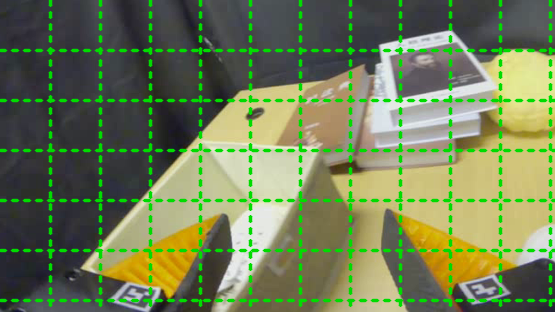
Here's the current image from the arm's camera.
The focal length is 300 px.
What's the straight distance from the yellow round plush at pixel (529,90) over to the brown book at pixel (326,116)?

Somewhere around 36.3 centimetres.

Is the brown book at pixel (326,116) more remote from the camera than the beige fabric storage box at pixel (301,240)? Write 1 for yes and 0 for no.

1

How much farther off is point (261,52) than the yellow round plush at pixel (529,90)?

By about 72.9 centimetres.

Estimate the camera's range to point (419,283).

That's 9.3 centimetres.

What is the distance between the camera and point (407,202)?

Maybe 40.7 centimetres.

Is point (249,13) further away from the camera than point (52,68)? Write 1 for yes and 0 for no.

1

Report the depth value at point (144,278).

Point (144,278) sits about 9.6 centimetres away.

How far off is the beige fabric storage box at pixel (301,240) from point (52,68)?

I get 86.2 centimetres.

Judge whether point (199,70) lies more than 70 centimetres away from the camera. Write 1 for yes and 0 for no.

1

